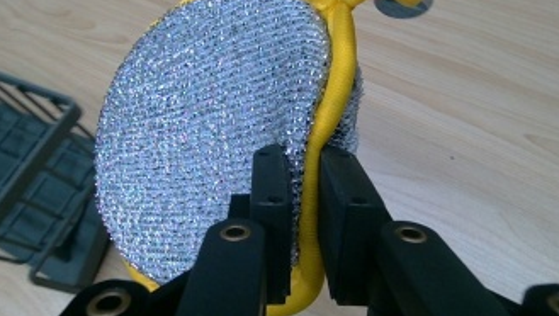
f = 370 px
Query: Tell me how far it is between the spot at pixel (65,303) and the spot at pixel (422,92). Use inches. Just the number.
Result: 11.6
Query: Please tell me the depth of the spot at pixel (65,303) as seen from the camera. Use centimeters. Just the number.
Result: 24.2
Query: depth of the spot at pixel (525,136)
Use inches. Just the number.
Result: 10.1
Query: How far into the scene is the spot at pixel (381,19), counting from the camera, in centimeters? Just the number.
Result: 32.1
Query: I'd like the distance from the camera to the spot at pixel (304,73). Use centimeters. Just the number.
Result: 10.9
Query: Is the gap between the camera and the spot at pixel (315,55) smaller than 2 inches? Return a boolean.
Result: false
